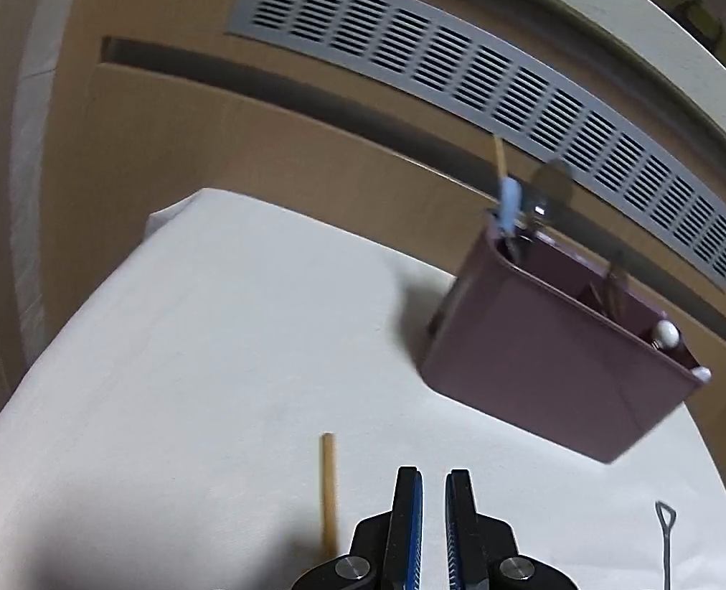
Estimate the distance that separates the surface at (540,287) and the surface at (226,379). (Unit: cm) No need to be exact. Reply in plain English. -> The 3D distance between the surface at (540,287) and the surface at (226,379) comes to 18 cm.
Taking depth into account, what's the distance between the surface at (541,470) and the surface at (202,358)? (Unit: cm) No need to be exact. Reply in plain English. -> Measured point to point, the surface at (541,470) and the surface at (202,358) are 22 cm apart.
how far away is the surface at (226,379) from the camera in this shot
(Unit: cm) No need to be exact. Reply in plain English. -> The distance from the camera to the surface at (226,379) comes out to 23 cm.
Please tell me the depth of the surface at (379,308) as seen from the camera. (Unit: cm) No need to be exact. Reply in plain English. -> The z-distance from the camera to the surface at (379,308) is 34 cm.
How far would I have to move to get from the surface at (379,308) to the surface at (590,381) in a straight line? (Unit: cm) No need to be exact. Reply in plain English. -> Going straight from the surface at (379,308) to the surface at (590,381) covers 16 cm.
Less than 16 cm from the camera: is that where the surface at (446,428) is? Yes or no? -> No.
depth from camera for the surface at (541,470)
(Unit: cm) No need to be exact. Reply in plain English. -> The photo places the surface at (541,470) at a depth of 26 cm.
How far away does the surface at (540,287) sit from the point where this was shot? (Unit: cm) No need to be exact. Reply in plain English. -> The camera depth at the surface at (540,287) is 23 cm.
